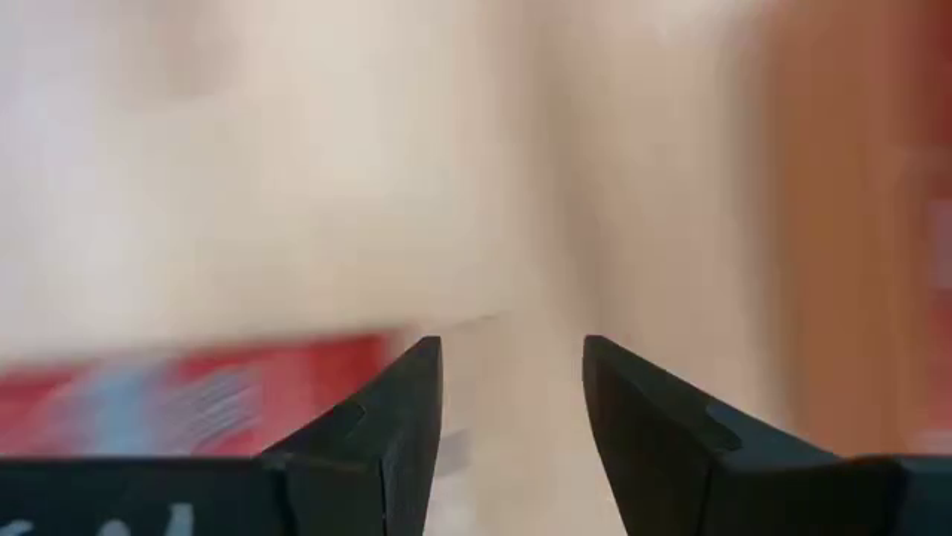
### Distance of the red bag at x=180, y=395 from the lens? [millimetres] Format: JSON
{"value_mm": 176}

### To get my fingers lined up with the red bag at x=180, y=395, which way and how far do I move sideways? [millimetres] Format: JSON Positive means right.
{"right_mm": -118}

